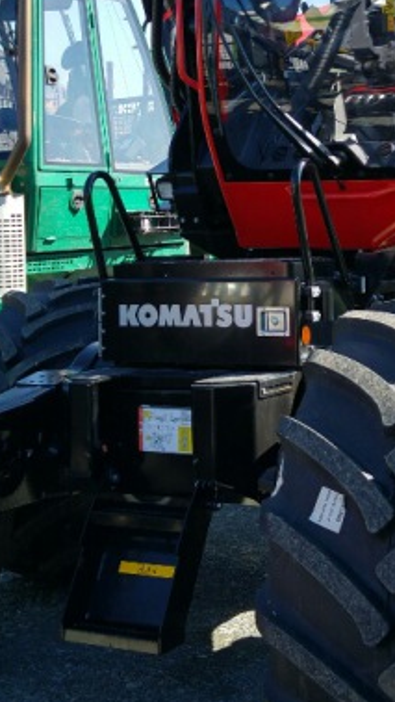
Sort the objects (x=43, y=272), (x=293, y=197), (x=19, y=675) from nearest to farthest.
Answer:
(x=293, y=197) < (x=19, y=675) < (x=43, y=272)

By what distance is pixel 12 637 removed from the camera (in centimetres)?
486

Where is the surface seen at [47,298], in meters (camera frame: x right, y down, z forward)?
(-0.59, -0.21, 5.03)

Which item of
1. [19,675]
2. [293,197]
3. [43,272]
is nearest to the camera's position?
[293,197]

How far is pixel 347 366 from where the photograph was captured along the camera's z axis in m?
3.01

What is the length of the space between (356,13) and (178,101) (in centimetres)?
114

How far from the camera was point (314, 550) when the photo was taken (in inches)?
113

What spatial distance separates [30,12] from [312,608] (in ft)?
16.2

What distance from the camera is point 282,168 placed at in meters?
4.22

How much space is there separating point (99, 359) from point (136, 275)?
30cm

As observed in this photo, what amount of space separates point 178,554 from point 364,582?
3.41 ft

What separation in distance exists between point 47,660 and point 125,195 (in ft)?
12.3

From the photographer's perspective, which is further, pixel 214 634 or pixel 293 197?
pixel 214 634

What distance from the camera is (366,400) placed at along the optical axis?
115 inches

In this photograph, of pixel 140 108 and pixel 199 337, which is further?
pixel 140 108

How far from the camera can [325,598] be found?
2850 mm

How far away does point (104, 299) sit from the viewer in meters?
4.18

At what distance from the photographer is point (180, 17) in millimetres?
4299

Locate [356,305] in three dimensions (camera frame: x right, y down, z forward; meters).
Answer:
(0.53, -0.15, 4.21)

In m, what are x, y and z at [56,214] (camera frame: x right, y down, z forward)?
(-0.82, -0.80, 7.41)

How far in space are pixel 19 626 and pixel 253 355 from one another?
1685 mm

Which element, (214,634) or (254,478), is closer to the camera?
(254,478)

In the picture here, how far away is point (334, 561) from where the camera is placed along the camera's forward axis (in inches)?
112
